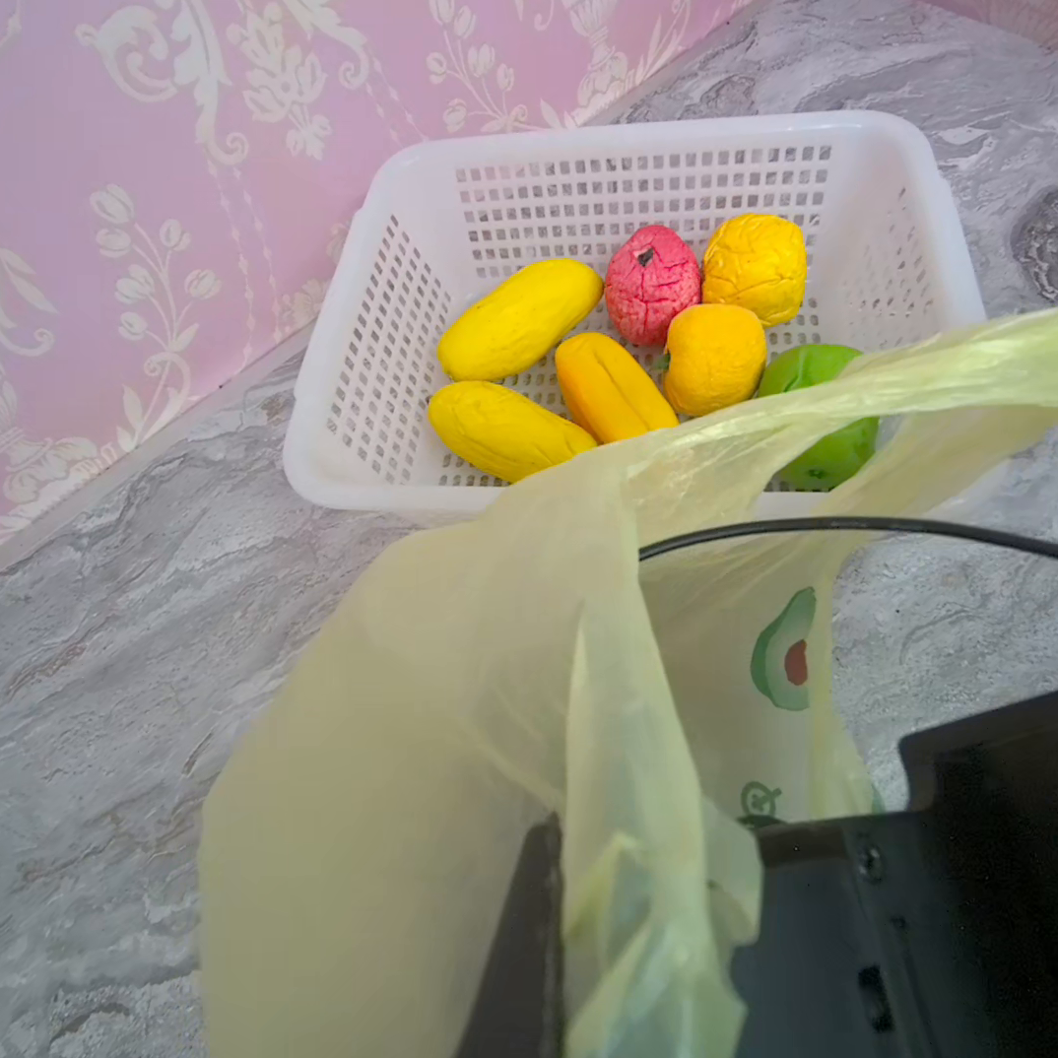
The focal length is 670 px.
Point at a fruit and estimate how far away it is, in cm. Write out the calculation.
Location: (509, 330)
Opposite edges: (448, 376), (591, 269)
Apparent span = sqrt((591 - 448)**2 + (376 - 269)**2) = 179 px
Real span ~ 12.0 cm
Depth = focal length * real span / apparent span = 670 * 12.0 / 179 = 44.9 cm
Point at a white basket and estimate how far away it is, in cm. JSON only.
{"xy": [477, 207], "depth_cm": 45.7}
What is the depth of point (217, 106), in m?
0.426
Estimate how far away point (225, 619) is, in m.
0.426
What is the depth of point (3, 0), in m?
0.336
